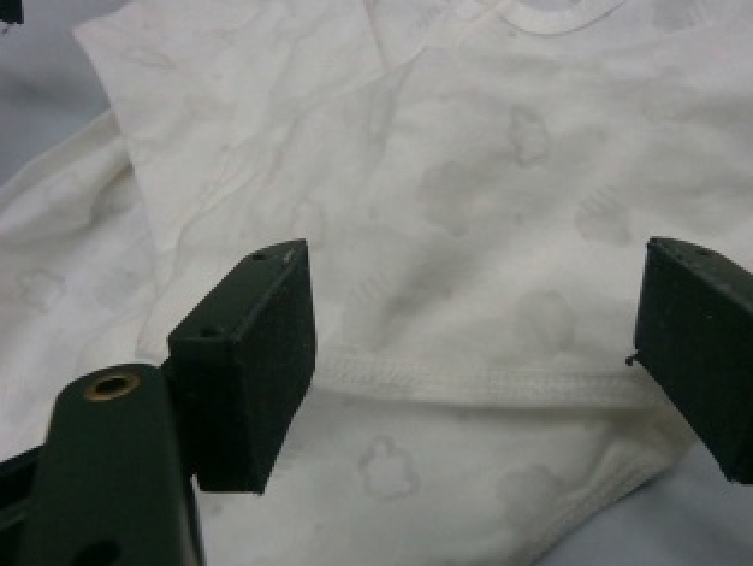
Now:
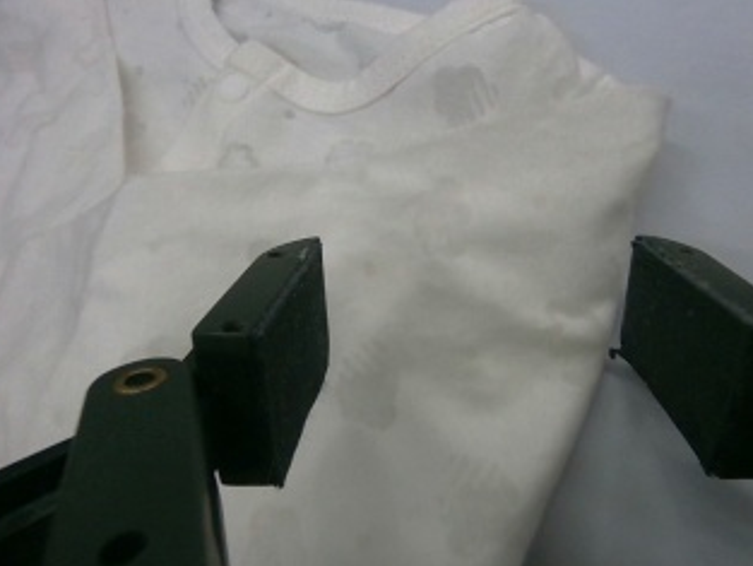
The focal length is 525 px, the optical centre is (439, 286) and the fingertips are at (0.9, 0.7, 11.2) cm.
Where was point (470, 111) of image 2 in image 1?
[689, 20]
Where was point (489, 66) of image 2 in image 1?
out of view
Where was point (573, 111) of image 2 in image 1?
out of view
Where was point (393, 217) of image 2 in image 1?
[623, 98]
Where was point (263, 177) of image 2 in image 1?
[519, 60]
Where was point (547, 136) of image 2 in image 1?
out of view
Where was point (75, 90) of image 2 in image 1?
[326, 12]
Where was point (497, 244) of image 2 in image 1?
[719, 113]
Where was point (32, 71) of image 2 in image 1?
[282, 2]
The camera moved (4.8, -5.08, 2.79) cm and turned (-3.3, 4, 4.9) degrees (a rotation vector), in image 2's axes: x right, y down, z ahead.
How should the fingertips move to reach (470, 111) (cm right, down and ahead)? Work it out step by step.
Match in image 1: (689, 20)
Lens distortion: small
Without the rotation = (689, 20) rotated by (3.3, -4, -4.9) degrees = (628, -30)
Shift in x = 628 − 470 = 158 px
Pixels from centre = 628 − 439 = 189 px
Depth = (focal length × move right − pixels from centre × move ahead) ÷ shift = (525 × 4.8 − 189 × 2.79) ÷ 158 = (2520 − 527.31) ÷ 158 = 1992.69 ÷ 158 = 12.6 cm
Right of the camera = (x − centre x) × depth ÷ focal length = (470 − 439) × 12.6 ÷ 525 = 0.7 cm
Down from the camera = (y − centre y) × depth ÷ focal length = (111 − 286) × 12.6 ÷ 525 = -4.2 cm
From the fingertips = (right, down, depth) − fingertips = (0.7, -4.2, 12.6) − (0.9, 0.7, 11.2) = (-0.2, -4.9, 1.4) cm
Would closing now pinch that exact spot? no
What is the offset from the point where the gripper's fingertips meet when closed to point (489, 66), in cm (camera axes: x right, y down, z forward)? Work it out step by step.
Match in image 1: out of view, so can't triangulate
Depth ≈ 12.4 cm
Right of the camera = (x − centre x) × depth ÷ focal length = (489 − 439) × 12.4 ÷ 525 = 1.2 cm
Down from the camera = (y − centre y) × depth ÷ focal length = (66 − 286) × 12.4 ÷ 525 = -5.2 cm
From the fingertips = (right, down, depth) − fingertips = (1.2, -5.2, 12.4) − (0.9, 0.7, 11.2) = (0.3, -5.9, 1.2) cm
Would closing now pinch that exact spot? no
